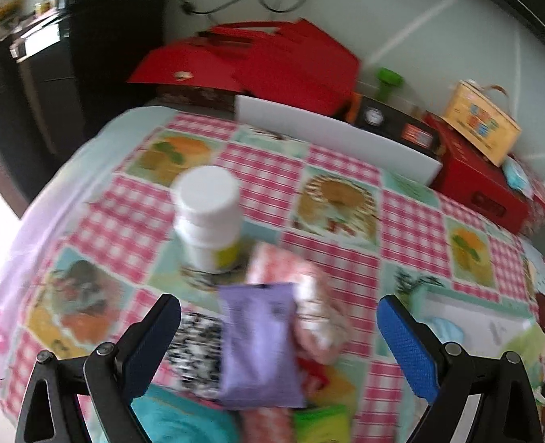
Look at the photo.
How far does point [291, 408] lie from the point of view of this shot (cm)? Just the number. 15.4
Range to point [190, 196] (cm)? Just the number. 16.7
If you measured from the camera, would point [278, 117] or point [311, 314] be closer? point [311, 314]
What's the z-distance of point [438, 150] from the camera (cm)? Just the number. 37.8
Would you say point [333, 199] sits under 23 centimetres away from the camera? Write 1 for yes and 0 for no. 0
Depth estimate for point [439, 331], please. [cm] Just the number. 19.8
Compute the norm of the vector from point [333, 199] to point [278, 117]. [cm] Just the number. 19.8
